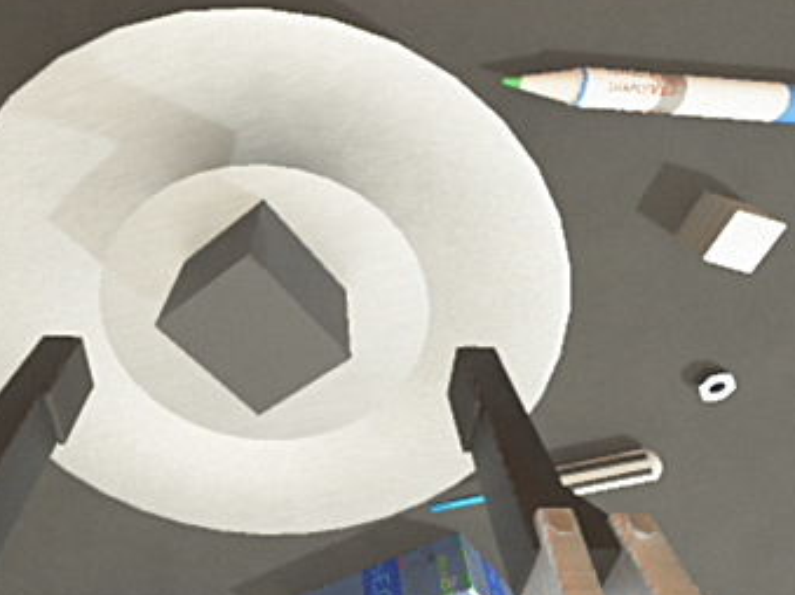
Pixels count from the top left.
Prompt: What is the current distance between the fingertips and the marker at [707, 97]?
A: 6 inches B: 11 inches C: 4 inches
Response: A

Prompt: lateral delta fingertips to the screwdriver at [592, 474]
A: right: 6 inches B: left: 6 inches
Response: A

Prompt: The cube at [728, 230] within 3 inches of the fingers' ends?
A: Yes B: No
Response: B

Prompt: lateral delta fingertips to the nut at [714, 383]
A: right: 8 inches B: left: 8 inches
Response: A

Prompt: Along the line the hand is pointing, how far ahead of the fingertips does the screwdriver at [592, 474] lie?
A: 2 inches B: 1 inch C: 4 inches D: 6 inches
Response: A

